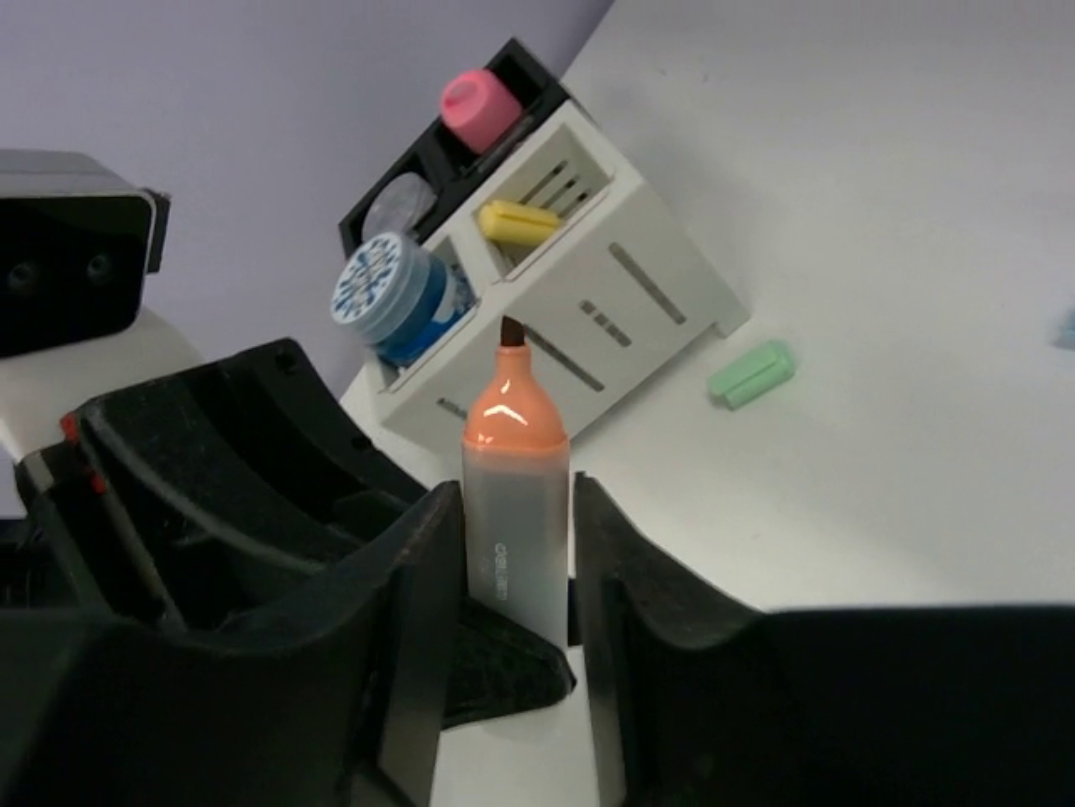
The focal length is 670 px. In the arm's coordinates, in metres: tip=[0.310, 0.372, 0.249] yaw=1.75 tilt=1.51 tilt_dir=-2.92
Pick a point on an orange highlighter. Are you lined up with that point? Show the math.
Orange highlighter: pixel (516, 446)
Spot straight below the gripper: (517, 494)
Gap right in the picture ≈ 0.010 m
Gap up in the picture ≈ 0.003 m
Picture right, in the arm's axes = (cos(yaw), sin(yaw)) = (cos(1.75), sin(1.75)) = (-0.178, 0.984)
Picture up, in the arm's axes = (-sin(yaw), cos(yaw)) = (-0.984, -0.178)
Move = gap right × picture right + gap up × picture up = 0.010 × (-0.178, 0.984) + 0.003 × (-0.984, -0.178) = (-0.005, 0.009) m
New position = tip + move = (0.310, 0.372) + (-0.005, 0.009) = (0.305, 0.381) m
Length of the move = √((-0.005)² + 0.009²) = 0.010 m
Lined up (within 0.02 m)? 0.010 < 0.02, so yes
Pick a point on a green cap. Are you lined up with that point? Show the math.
Green cap: pixel (766, 365)
Spot straight below the gripper: (517, 494)
Gap right in the picture ≈ 0.014 m
Gap up in the picture ≈ 0.157 m
Picture right, in the arm's axes = (cos(yaw), sin(yaw)) = (cos(1.75), sin(1.75)) = (-0.178, 0.984)
Picture up, in the arm's axes = (-sin(yaw), cos(yaw)) = (-0.984, -0.178)
Move = gap right × picture right + gap up × picture up = 0.014 × (-0.178, 0.984) + 0.157 × (-0.984, -0.178) = (-0.157, -0.014) m
New position = tip + move = (0.310, 0.372) + (-0.157, -0.014) = (0.153, 0.358) m
Length of the move = √((-0.157)² + (-0.014)²) = 0.158 m
Lined up (within 0.02 m)? 0.158 ≥ 0.02, so no
